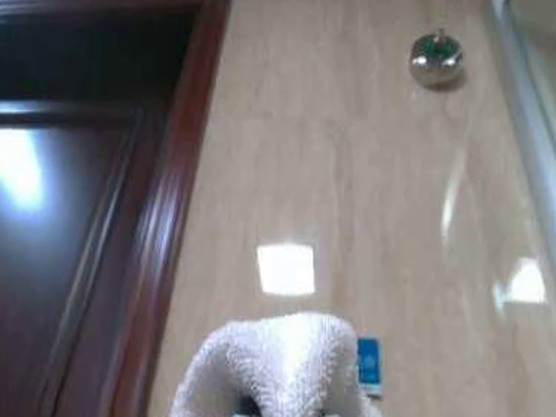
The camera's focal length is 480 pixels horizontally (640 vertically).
> I'm wondering how far the spot at [518, 180] is from the spot at [55, 74]. I need it in mm. Just the number.
967
> How far back from the lens is the spot at [264, 245], in mm? Just the number.
681
> please estimate depth for the spot at [55, 74]
I need it in mm. Just the number.
1094
> Please compute the straight-line distance between the spot at [126, 31] and the spot at [411, 15]. I need it in mm. Just the number.
599
> Quick check: how far is the spot at [46, 215] from the spot at [264, 245], in mm? Just the number.
464
> Give me the depth of the spot at [46, 215]. I need it in mm. Just the number.
880
> Tell me how far into the scene the spot at [5, 66] sits, measured from the camera. I need it in mm. Just the number.
1097
